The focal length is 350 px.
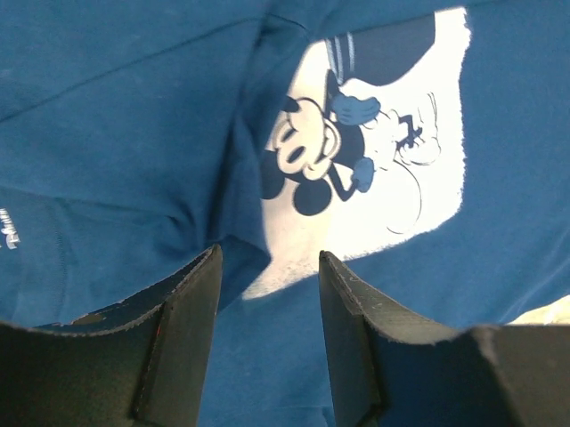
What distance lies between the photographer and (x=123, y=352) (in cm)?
6.0

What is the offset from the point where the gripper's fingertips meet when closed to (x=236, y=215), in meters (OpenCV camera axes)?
(-0.021, -0.018, 0.049)

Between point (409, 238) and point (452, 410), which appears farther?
point (409, 238)

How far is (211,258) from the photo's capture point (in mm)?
129

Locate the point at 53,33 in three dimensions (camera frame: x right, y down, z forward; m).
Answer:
(-0.103, -0.082, 0.154)

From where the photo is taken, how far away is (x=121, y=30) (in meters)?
0.161

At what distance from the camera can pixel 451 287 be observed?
0.281 m

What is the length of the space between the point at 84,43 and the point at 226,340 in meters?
0.186

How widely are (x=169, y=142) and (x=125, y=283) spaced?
8.6 cm

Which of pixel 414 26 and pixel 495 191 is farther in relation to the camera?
pixel 495 191

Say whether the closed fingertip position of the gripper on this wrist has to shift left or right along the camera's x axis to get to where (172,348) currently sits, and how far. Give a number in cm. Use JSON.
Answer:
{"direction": "left", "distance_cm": 2.2}

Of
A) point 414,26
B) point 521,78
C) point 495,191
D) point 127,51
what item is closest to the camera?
point 127,51

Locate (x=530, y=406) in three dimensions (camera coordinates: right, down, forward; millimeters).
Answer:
(21, 16, 29)

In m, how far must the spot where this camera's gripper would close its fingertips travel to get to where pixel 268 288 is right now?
0.087

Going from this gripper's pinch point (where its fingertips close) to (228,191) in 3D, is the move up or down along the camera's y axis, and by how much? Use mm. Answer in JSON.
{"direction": "up", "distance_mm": 31}

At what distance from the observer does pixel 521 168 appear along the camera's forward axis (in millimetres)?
269

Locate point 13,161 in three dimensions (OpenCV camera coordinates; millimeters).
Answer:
(-124, -25, 159)

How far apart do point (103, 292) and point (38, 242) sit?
43 millimetres

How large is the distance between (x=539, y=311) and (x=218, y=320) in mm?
304

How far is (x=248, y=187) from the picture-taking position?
19.7 centimetres

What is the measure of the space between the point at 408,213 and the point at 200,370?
0.609ft

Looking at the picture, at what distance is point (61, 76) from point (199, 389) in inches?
5.95

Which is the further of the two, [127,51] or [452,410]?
[127,51]

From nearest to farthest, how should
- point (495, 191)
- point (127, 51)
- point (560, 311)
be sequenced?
point (127, 51) → point (495, 191) → point (560, 311)

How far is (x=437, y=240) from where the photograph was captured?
0.866 ft

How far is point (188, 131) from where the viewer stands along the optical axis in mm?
181

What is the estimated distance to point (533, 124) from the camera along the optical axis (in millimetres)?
261
